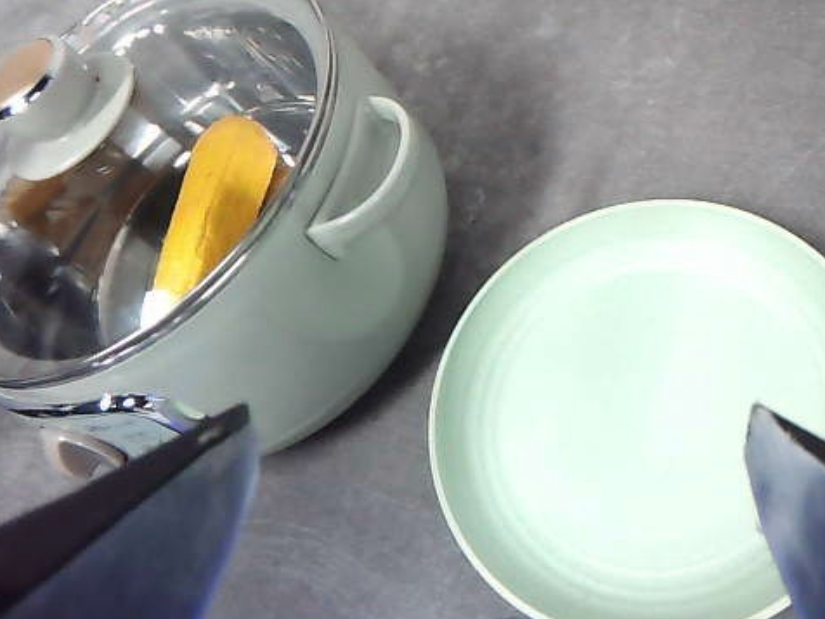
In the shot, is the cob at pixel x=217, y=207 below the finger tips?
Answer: No.
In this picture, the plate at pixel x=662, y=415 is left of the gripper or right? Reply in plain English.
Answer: To line up with the plate at pixel x=662, y=415, the gripper must shift right.
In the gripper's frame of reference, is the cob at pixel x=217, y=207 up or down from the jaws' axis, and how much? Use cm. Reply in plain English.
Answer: In the end effector's frame, the vertical correction needed to align with the cob at pixel x=217, y=207 is 4.6 cm down.
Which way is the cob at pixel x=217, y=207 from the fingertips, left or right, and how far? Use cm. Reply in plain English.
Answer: The left/right displacement of the cob at pixel x=217, y=207 relative to the tool tip is 15.2 cm to the left.
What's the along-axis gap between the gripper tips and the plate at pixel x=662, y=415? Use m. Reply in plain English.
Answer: Projected onto the approach axis, the distance from the fingertips to the plate at pixel x=662, y=415 comes to 0.192 m.
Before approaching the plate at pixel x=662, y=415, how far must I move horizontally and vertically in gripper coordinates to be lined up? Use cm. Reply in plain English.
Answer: The alignment correction needed for the plate at pixel x=662, y=415 in the gripper's own frame is 7.3 cm to the right and 11.6 cm down.
